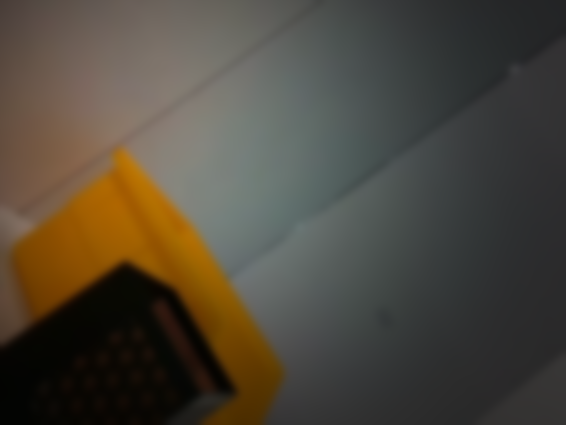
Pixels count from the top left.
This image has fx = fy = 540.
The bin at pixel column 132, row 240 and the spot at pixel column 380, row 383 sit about 57.2 centimetres from each other.
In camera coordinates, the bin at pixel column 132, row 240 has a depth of 39.1 centimetres.
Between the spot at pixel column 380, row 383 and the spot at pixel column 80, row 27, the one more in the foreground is the spot at pixel column 80, row 27.
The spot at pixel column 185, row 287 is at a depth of 35.5 centimetres.
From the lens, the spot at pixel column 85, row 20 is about 40.7 centimetres away.
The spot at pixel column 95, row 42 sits 42.5 centimetres from the camera.
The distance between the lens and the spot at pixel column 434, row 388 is 83.1 centimetres.
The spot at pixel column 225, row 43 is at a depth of 50.1 centimetres.
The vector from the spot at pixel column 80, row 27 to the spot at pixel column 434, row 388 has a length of 70.2 centimetres.
